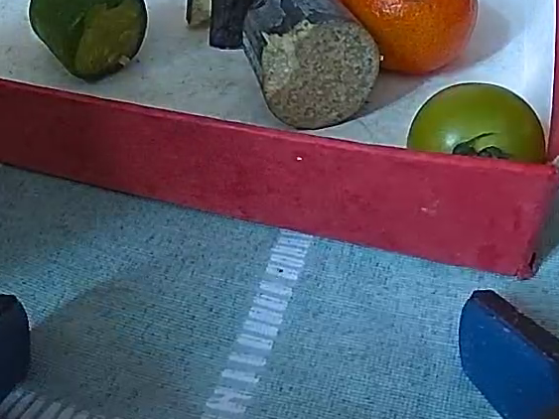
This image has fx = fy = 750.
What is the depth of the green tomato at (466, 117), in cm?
18.3
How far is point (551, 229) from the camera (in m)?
0.181
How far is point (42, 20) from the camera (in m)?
0.226
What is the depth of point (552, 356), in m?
0.102
